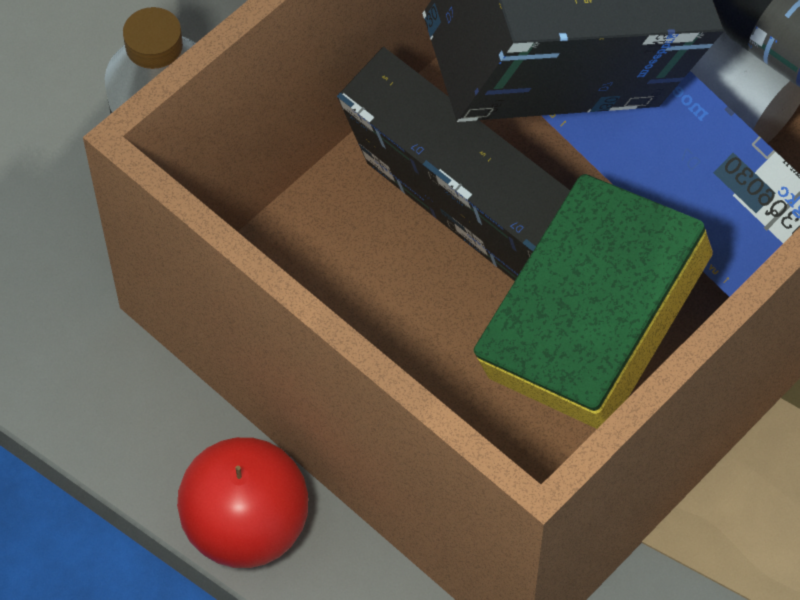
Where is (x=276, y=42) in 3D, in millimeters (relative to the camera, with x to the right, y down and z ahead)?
(-63, -132, 1202)

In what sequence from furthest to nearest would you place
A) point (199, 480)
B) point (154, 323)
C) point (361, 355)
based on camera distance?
1. point (154, 323)
2. point (199, 480)
3. point (361, 355)

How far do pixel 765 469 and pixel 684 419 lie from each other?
13.6cm

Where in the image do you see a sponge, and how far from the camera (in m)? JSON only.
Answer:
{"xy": [594, 300], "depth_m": 1.140}

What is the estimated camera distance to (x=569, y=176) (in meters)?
1.326

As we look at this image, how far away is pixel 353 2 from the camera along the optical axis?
1.240 meters

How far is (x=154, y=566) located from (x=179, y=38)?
0.924 m

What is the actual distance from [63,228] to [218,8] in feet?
0.566

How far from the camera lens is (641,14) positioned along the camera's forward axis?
1133 mm

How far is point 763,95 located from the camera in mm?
1277

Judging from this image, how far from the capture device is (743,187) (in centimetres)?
122.0

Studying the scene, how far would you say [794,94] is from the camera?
4.273 feet

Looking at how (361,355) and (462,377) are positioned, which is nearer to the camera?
(361,355)

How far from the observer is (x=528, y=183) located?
1.210 metres

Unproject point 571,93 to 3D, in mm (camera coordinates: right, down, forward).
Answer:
(85, -103, 1166)

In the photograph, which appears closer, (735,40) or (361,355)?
(361,355)

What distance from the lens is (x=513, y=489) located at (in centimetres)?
104.7

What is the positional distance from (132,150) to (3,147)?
22.6 centimetres
